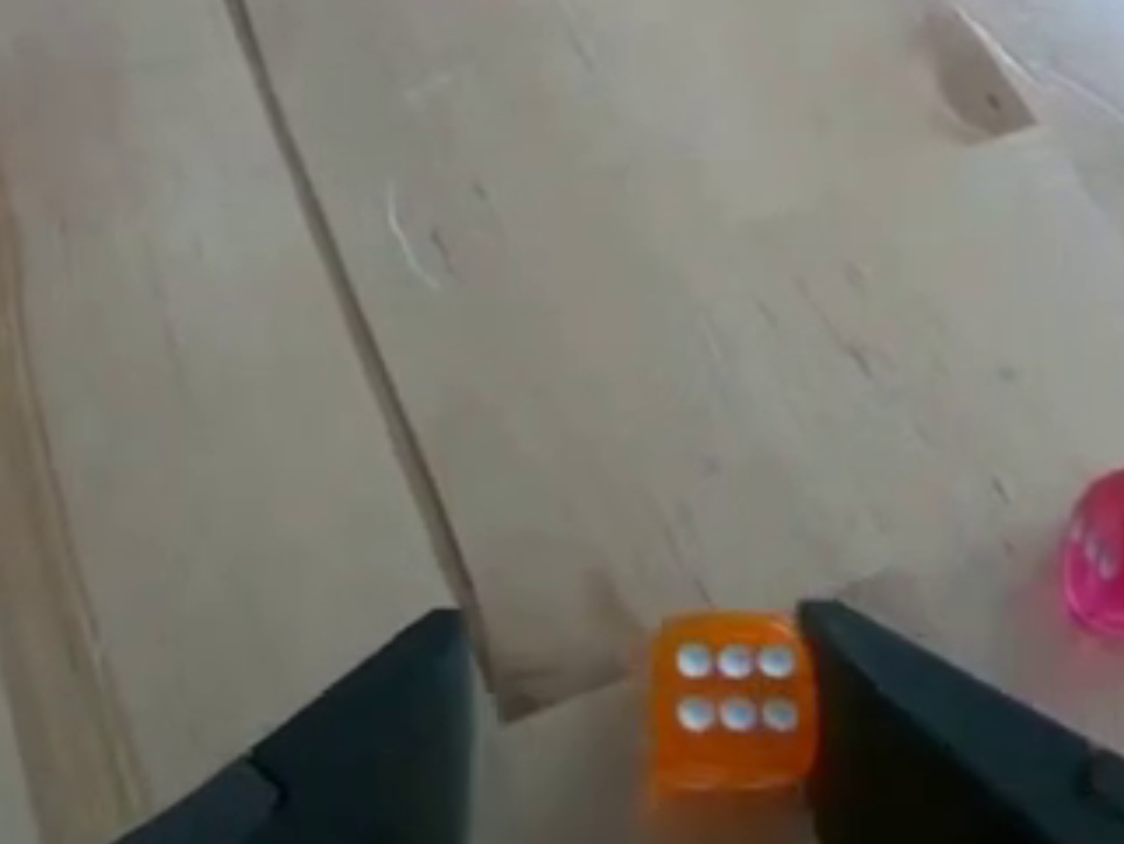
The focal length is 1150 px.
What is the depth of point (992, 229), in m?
0.133
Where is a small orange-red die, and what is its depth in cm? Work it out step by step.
Pixel: (730, 677)
Edge pixels: (731, 614), (731, 786)
Size in pixels = 786 - 614 = 172 px
Actual size ~ 1.5 cm
Distance = focal length * actual size / size in pixels = 1150 * 1.5 / 172 = 10.0 cm
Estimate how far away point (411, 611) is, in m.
0.114
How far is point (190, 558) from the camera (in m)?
0.116
